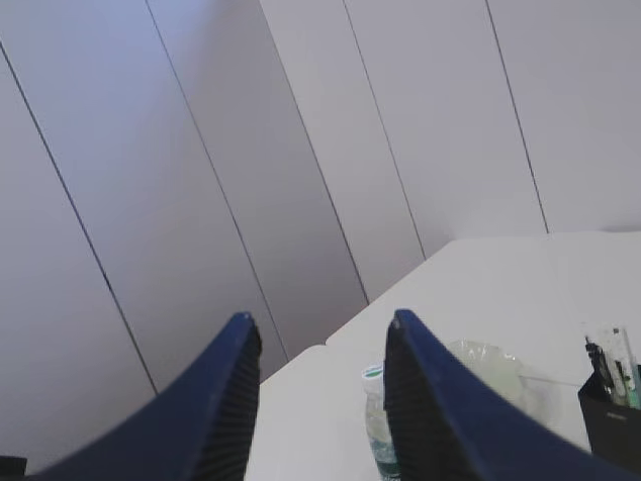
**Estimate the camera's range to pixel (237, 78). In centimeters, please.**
159.5 centimeters

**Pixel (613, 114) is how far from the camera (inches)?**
42.1 inches

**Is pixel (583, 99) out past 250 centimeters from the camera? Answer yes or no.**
no

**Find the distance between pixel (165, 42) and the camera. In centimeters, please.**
144.2 centimeters

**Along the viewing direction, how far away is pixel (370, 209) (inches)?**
68.3 inches

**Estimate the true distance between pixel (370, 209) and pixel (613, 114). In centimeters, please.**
82.4 centimeters

